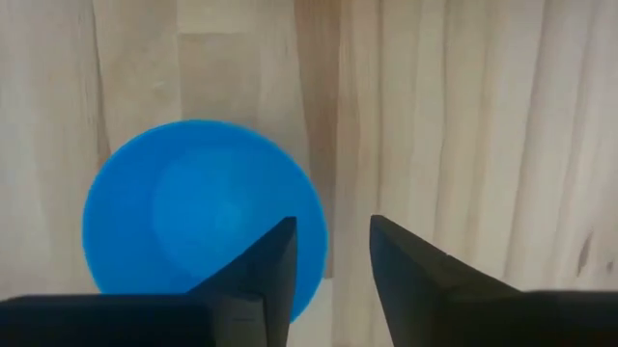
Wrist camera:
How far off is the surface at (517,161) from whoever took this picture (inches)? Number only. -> 7.5
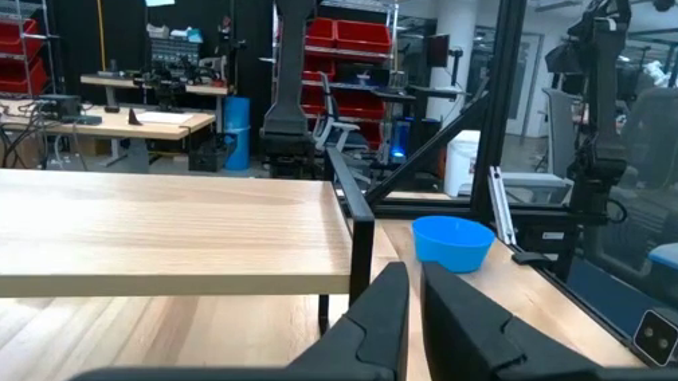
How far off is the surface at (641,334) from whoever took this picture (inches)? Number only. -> 15.9
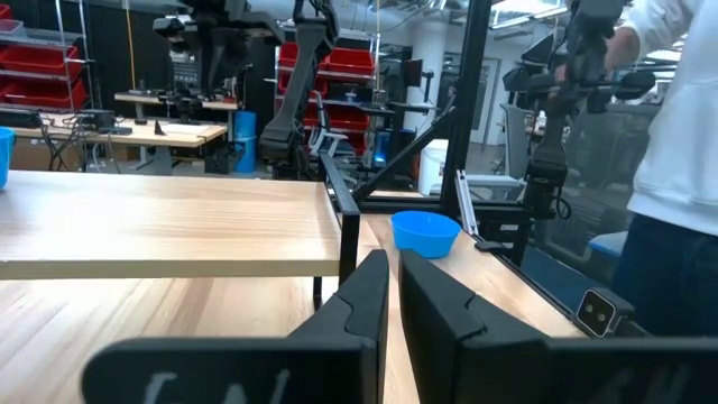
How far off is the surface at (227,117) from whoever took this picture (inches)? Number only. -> 142.7
